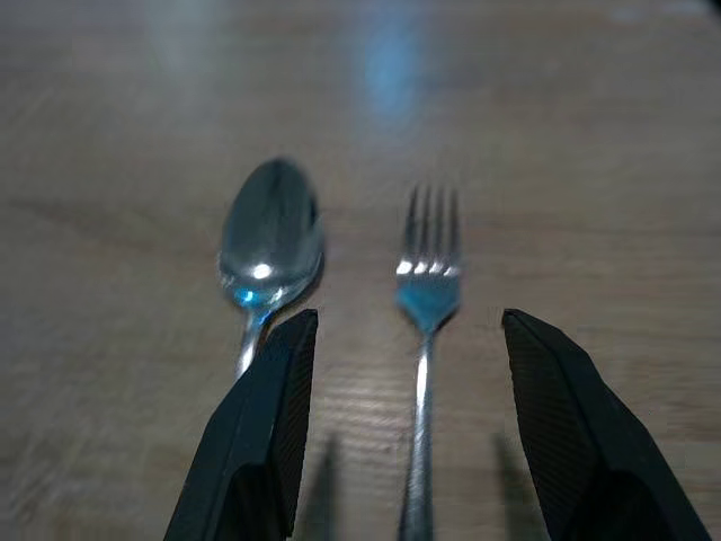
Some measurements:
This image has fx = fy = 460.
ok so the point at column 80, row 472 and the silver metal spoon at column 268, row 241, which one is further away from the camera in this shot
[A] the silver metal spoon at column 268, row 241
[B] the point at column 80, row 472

A

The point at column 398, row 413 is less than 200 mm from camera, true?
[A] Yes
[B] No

A

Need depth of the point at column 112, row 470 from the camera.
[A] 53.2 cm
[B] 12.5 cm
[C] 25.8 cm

B

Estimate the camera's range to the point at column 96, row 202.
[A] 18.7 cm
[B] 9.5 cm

A

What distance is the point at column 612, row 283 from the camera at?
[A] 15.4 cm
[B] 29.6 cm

A

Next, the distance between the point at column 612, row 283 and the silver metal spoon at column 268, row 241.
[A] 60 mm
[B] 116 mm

B

